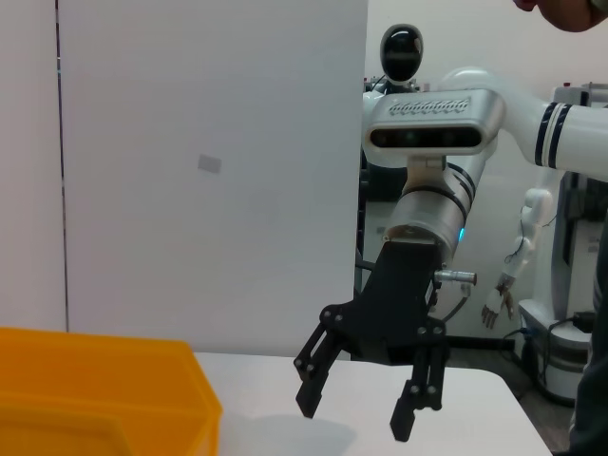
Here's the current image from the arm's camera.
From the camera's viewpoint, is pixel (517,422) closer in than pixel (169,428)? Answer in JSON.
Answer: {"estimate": false}
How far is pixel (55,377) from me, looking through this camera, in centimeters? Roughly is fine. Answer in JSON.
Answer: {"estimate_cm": 52}
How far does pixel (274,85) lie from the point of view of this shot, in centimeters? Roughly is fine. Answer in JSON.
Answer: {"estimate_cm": 74}
